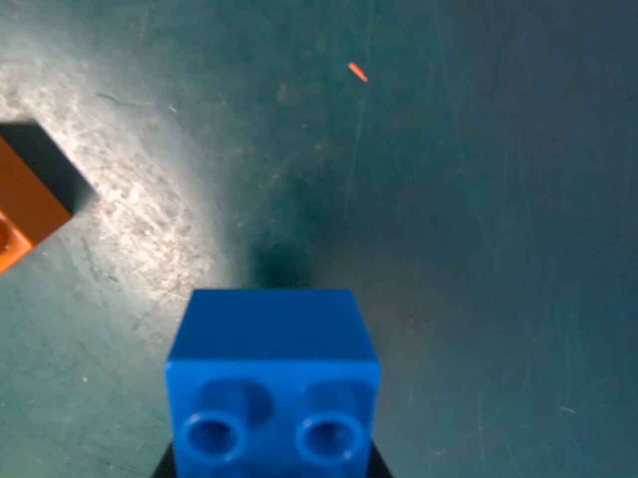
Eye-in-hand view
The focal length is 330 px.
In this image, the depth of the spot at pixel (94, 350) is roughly 106 mm.
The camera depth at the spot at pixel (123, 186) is 89 mm.
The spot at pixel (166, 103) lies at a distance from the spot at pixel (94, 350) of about 84 mm.
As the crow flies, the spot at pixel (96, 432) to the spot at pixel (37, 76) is 121 mm.
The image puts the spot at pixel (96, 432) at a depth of 119 mm.
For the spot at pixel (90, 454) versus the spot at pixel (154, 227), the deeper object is the spot at pixel (90, 454).
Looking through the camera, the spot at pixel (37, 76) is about 75 mm away.
